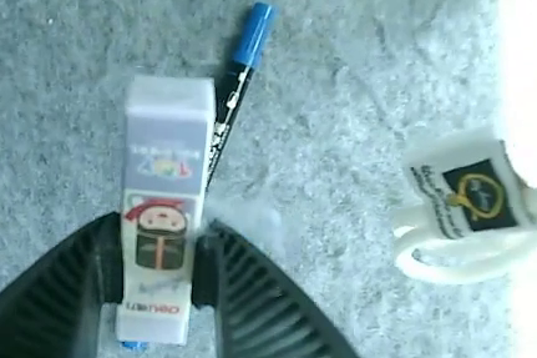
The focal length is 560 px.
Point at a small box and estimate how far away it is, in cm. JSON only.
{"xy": [170, 111], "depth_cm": 10.2}
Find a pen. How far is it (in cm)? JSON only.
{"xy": [231, 89], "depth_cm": 21.8}
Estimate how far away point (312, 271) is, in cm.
23.5
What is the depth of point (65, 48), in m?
0.21
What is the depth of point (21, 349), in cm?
8.7
